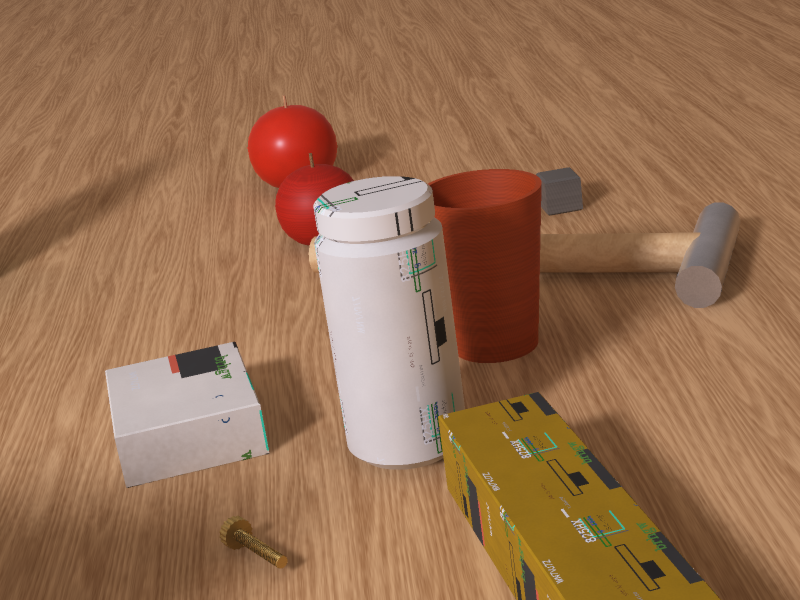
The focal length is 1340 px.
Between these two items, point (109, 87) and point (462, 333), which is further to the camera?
point (109, 87)

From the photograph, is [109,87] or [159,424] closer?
[159,424]

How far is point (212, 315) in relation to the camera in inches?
34.40

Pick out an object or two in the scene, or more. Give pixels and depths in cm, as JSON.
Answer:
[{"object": "jar", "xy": [388, 318], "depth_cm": 61.6}, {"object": "bolt", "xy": [242, 537], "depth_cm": 59.6}]

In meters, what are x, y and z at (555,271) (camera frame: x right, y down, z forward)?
(0.099, -0.018, 0.856)

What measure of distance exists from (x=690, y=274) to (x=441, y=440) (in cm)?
23.2

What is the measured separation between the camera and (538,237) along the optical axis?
0.736 m

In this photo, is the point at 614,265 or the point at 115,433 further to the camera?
the point at 614,265

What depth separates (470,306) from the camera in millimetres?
736

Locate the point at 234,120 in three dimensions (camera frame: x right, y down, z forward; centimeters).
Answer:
(-16.8, -18.3, 136.4)

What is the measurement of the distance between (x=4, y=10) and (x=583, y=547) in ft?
6.818

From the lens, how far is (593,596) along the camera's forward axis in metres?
0.470

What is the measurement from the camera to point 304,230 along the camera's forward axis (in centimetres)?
94.5

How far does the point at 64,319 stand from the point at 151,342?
9.1cm

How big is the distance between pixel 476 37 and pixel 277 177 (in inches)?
22.92

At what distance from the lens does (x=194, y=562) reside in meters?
0.599

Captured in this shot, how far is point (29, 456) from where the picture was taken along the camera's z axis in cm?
71.9

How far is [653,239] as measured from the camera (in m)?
0.829
